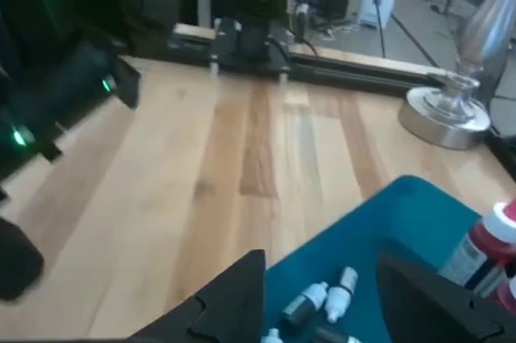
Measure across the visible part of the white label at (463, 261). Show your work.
Actual span: about 1.9 cm
Opposite edges: (453, 254), (475, 270)
Span in the image = sqrt((475 - 453)^2 + (270 - 254)^2) = 27 px
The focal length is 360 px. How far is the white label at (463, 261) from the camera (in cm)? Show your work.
Depth = focal length * actual span / span in the image = 360 * 1.9 / 27 = 25.3 cm
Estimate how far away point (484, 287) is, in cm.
27.1
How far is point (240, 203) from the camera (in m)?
0.351
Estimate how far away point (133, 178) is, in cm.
34.9
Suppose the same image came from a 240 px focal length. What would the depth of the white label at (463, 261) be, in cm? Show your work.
Depth = focal length * actual span / span in the image = 240 * 1.9 / 27 = 16.9 cm
